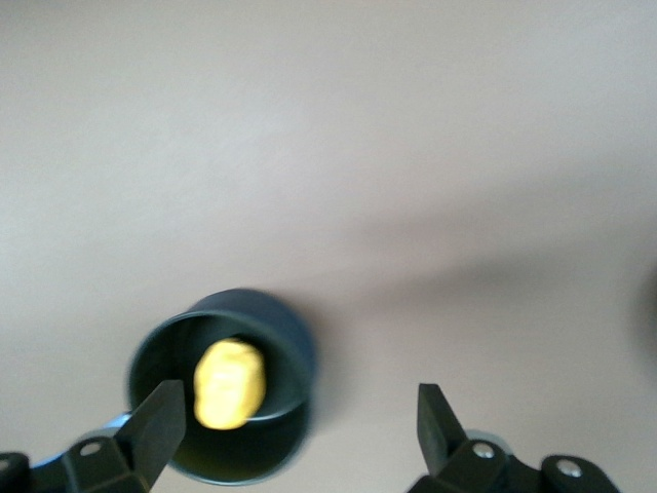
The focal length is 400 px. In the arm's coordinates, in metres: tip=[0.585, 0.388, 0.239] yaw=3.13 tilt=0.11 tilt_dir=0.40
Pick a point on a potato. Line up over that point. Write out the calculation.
Potato: pixel (229, 384)
Going straight down, the gripper lands at: (343, 268)
Error right in the image ≈ -0.098 m
Error up in the image ≈ -0.090 m
Image right, in the arm's axes = (cos(yaw), sin(yaw)) = (cos(3.13), sin(3.13)) = (-1.000, 0.012)
Image up, in the arm's axes = (-sin(yaw), cos(yaw)) = (-0.012, -1.000)
Move = error right × image right + error up × image up = -0.098 × (-1.000, 0.012) + (-0.090) × (-0.012, -1.000) = (0.099, 0.089) m
New position = tip + move = (0.585, 0.388) + (0.099, 0.089) = (0.684, 0.477) m
Distance to move = √(0.099² + 0.089²) = 0.133 m
Lined up before moving (within 0.02 m)? 0.133 ≥ 0.02, so no
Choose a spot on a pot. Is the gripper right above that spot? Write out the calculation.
Pot: pixel (246, 456)
Going straight down, the gripper lands at: (343, 268)
Error right in the image ≈ -0.091 m
Error up in the image ≈ -0.173 m
Image right, in the arm's axes = (cos(yaw), sin(yaw)) = (cos(3.13), sin(3.13)) = (-1.000, 0.012)
Image up, in the arm's axes = (-sin(yaw), cos(yaw)) = (-0.012, -1.000)
Move = error right × image right + error up × image up = -0.091 × (-1.000, 0.012) + (-0.173) × (-0.012, -1.000) = (0.093, 0.172) m
New position = tip + move = (0.585, 0.388) + (0.093, 0.172) = (0.678, 0.560) m
Distance to move = √(0.093² + 0.172²) = 0.196 m
Lined up (within 0.02 m)? 0.196 ≥ 0.02, so no
